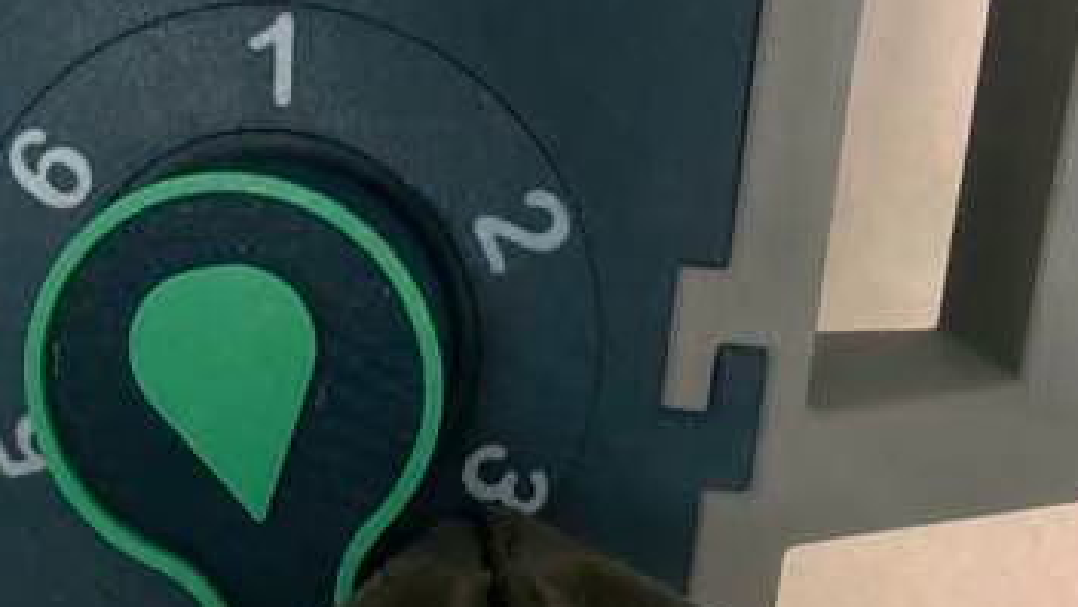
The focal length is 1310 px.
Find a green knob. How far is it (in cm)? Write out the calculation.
Pixel: (228, 363)
Edge pixels: (95, 216), (396, 518)
Size in the image = sqrt((396 - 95)^2 + (518 - 216)^2) = 426 px
True size: about 4.1 cm
Depth = focal length * true size / size in the image = 1310 * 4.1 / 426 = 12.6 cm
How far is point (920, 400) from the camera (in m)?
0.14
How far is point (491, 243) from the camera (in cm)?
14.4
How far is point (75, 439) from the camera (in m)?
0.13
